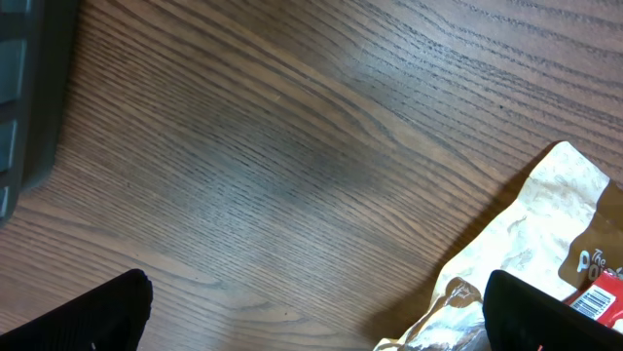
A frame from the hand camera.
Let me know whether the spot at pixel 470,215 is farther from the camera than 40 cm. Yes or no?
no
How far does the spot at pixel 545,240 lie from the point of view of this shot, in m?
around 0.183 m
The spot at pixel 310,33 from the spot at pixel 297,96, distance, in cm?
around 3.3 cm
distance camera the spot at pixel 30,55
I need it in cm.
around 13.2 cm
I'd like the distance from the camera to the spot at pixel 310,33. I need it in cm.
around 16.3 cm
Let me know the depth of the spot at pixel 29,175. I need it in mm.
around 184 mm
